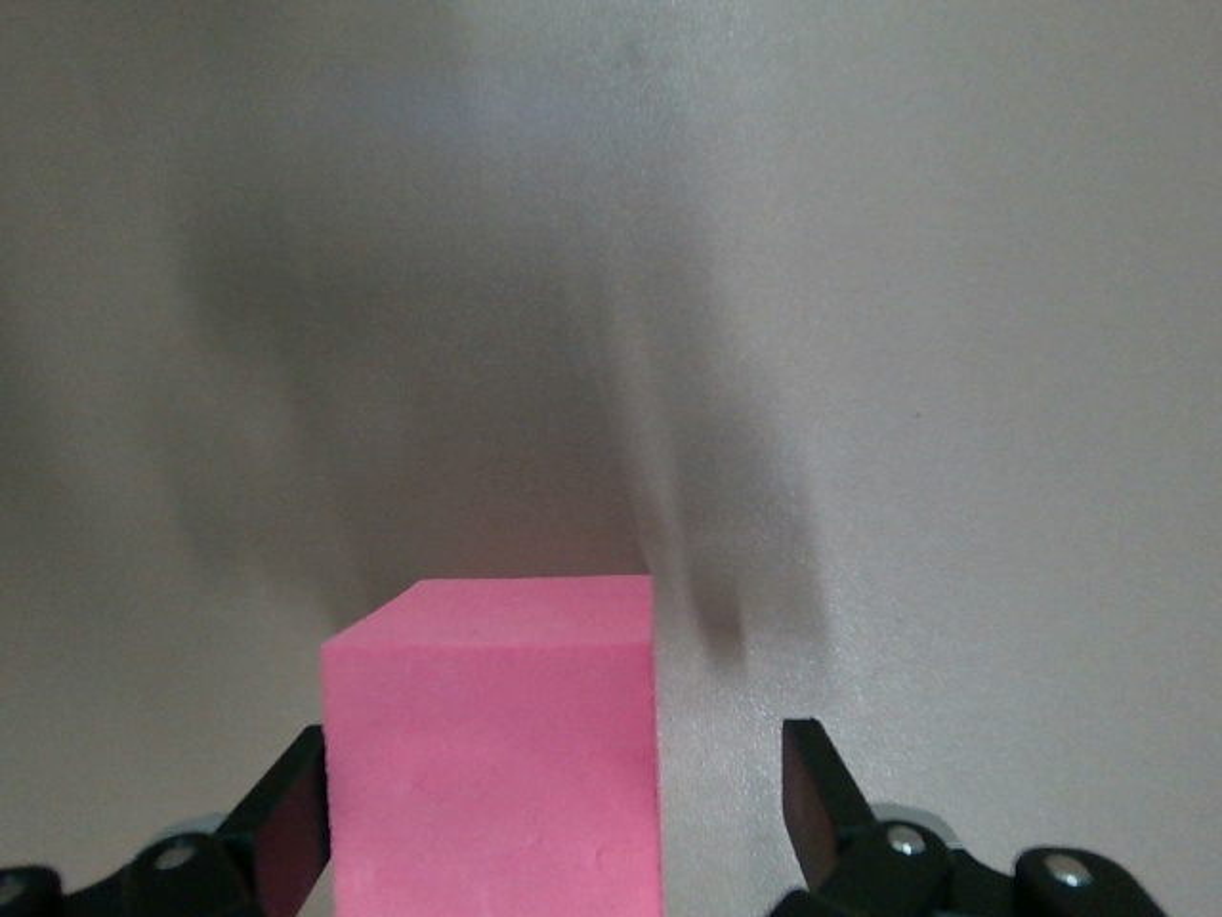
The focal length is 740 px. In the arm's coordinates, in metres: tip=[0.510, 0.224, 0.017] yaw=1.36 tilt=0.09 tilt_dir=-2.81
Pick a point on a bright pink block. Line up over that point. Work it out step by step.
Bright pink block: at (491, 747)
Going straight down, the gripper lands at: (566, 730)
Gap right in the picture: about -0.009 m
Gap up in the picture: about 0.012 m, ignoring height (the point only appears below the landing spot because of the viewpoint)
Picture right, in the arm's axes = (cos(yaw), sin(yaw)) = (cos(1.36), sin(1.36)) = (0.209, 0.978)
Picture up, in the arm's axes = (-sin(yaw), cos(yaw)) = (-0.978, 0.209)
Move = gap right * picture right + gap up * picture up = -0.009 * (0.209, 0.978) + 0.012 * (-0.978, 0.209) = (-0.014, -0.006) m
Target = tip + move = (0.510, 0.224) + (-0.014, -0.006) = (0.496, 0.218) m
Distance to move = sqrt((-0.014)^2 + (-0.006)^2) = 0.015 m
Lined up before the move (within 0.02 m)? 0.015 < 0.02, so yes
